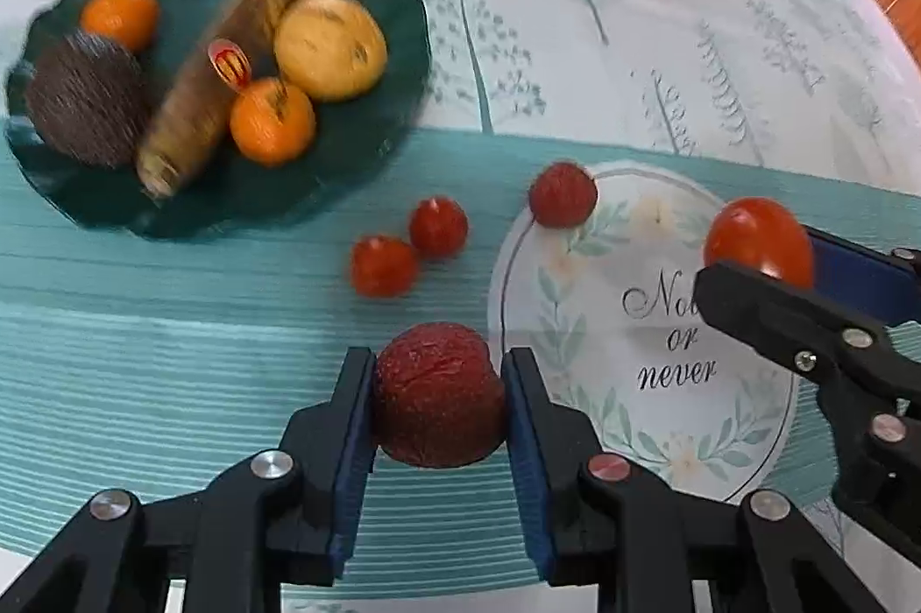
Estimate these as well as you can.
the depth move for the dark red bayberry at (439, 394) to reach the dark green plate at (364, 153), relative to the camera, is farther
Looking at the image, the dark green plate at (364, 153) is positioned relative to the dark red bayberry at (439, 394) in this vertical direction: up.
